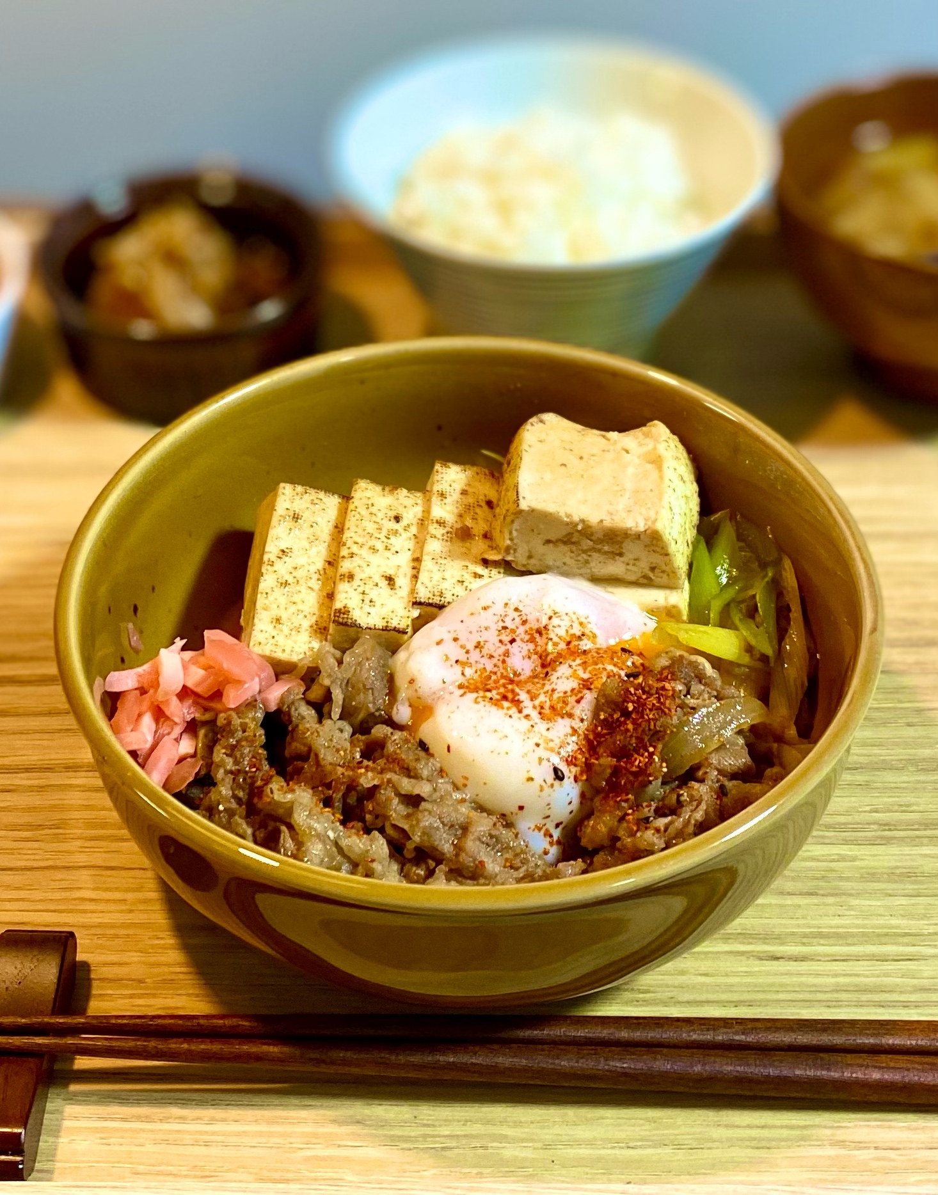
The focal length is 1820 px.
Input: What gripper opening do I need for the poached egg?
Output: 4.9 centimetres.
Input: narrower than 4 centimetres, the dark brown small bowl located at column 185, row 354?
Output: No.
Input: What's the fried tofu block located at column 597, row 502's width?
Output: 4.2 centimetres.
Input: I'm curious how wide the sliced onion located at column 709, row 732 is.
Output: 0.8 centimetres.
